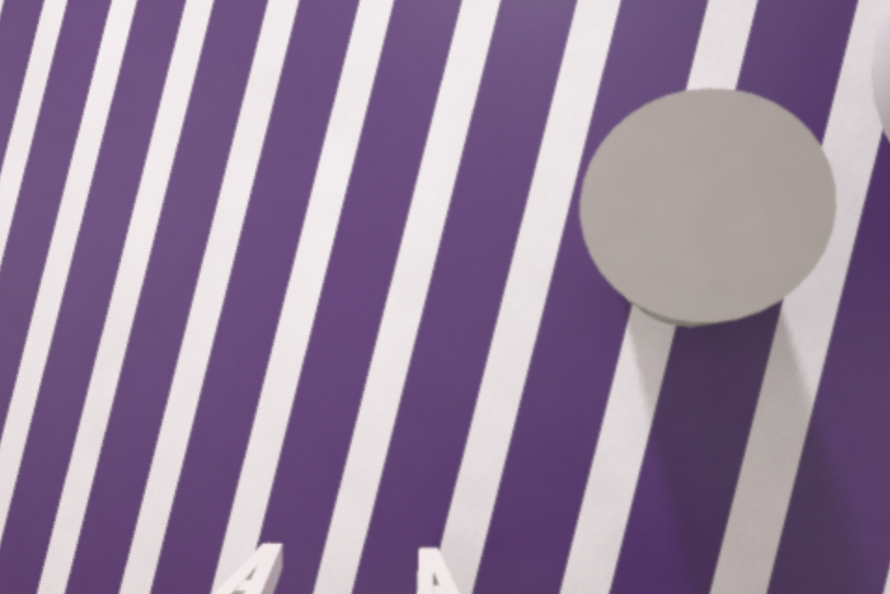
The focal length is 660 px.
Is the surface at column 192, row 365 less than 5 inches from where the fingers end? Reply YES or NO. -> YES.
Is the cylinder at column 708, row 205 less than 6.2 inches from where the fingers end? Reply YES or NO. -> YES.
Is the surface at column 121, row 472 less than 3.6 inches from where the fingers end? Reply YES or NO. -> YES.
